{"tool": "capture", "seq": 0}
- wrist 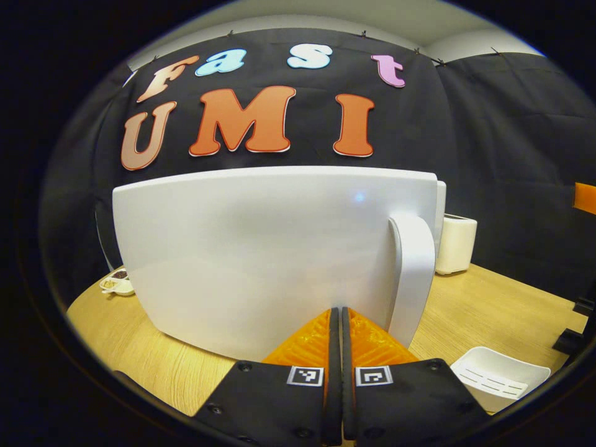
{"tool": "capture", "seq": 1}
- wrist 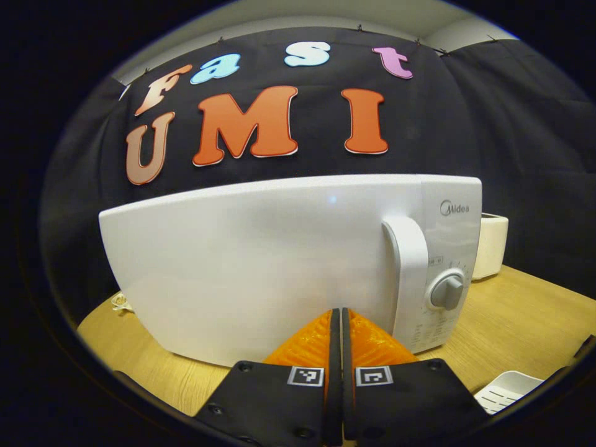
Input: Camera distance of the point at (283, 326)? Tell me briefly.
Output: It's about 152 mm away.
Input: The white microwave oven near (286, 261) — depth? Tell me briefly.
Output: Approximately 138 mm.
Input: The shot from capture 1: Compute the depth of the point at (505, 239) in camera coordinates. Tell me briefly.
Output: Roughly 267 mm.
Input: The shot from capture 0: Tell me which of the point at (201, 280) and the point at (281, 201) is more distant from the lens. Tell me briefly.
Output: It would be the point at (201, 280).
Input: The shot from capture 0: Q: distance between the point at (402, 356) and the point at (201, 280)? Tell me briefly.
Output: Roughly 159 mm in a straight line.
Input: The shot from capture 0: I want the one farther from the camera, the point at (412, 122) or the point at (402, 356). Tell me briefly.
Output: the point at (412, 122)
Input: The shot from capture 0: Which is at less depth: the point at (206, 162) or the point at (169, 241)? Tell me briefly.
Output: The point at (169, 241) is nearer.
